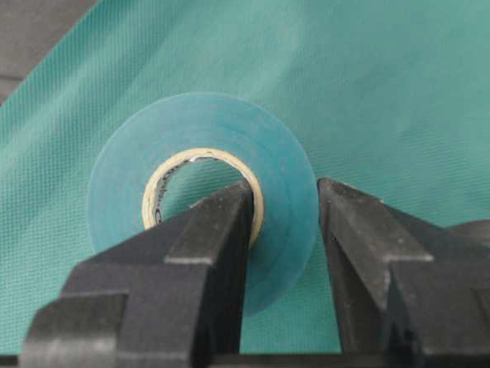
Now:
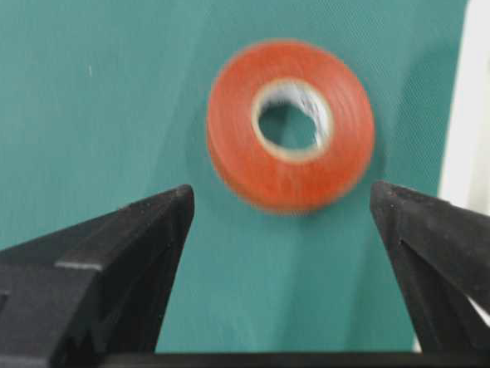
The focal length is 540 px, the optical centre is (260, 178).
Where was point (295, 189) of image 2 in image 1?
out of view
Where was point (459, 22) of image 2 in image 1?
out of view
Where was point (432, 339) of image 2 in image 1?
on the gripper
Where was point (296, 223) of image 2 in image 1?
out of view
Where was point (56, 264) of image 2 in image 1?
on the gripper
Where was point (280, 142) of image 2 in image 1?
out of view
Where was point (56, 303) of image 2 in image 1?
on the gripper
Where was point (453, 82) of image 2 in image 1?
out of view
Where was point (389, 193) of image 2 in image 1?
on the gripper
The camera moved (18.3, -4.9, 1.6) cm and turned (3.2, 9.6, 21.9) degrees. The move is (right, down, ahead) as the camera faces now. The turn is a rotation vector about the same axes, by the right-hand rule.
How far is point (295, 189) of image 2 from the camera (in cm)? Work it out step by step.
In image 1: out of view, so can't triangulate
Depth by eye ~ 23.0 cm
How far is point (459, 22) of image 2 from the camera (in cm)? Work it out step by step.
In image 1: out of view, so can't triangulate
Depth by eye ~ 28.6 cm
